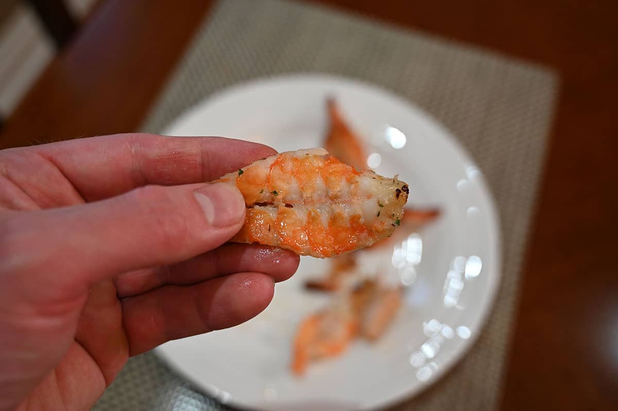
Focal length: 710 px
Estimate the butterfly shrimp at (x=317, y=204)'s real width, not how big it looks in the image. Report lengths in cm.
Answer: ~3.6 centimetres
